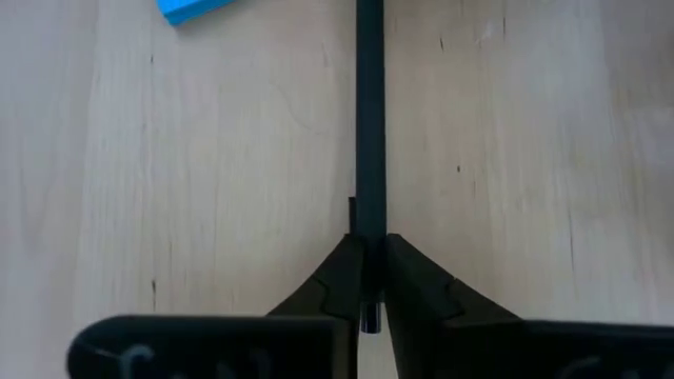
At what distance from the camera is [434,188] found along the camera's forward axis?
106 millimetres

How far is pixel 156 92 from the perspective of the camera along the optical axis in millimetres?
109

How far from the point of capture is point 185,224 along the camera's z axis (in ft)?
0.341

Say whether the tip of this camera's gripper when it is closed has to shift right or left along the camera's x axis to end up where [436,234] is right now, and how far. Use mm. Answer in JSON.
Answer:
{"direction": "right", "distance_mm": 19}

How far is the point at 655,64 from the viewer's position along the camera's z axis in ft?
0.365

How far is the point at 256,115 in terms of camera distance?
0.108m

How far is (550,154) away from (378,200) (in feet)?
0.187

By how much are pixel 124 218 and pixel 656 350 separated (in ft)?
0.399

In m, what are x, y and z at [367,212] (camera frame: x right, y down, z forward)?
(0.008, 0.006, 0.102)

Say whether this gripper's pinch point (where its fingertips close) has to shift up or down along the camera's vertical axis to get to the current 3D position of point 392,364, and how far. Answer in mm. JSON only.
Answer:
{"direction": "down", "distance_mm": 31}

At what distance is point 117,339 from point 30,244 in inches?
3.89

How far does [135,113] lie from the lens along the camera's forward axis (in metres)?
0.108

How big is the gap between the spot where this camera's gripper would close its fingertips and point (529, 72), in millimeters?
78

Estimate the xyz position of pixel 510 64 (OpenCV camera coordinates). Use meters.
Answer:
(0.056, -0.042, 0.110)

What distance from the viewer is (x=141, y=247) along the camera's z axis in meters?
0.103

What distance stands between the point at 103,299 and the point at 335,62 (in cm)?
10.2

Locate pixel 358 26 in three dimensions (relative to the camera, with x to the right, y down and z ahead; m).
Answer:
(0.006, -0.054, 0.110)

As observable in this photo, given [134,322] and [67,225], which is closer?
[134,322]

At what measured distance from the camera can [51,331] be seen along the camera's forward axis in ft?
0.330

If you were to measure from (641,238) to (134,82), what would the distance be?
6.61 inches

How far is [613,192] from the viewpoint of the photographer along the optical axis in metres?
0.106

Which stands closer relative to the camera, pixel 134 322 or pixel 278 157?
pixel 134 322

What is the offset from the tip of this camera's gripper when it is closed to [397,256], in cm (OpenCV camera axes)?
(0.5, -0.3, -2.2)

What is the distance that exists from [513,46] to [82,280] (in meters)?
0.155

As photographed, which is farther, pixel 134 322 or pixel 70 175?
pixel 70 175
